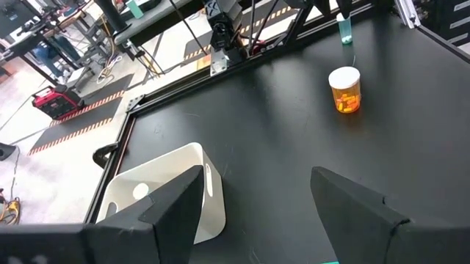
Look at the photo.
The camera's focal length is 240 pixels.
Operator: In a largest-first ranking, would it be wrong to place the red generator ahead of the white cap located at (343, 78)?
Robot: No.
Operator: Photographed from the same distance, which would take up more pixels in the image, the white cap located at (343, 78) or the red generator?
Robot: The red generator.
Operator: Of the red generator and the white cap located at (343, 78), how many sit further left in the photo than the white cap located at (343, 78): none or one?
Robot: One.
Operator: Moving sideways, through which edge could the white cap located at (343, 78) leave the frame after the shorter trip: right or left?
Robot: Right.
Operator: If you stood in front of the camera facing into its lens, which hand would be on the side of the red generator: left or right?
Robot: Right.
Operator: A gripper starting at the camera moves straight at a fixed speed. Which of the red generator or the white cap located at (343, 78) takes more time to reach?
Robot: The red generator.
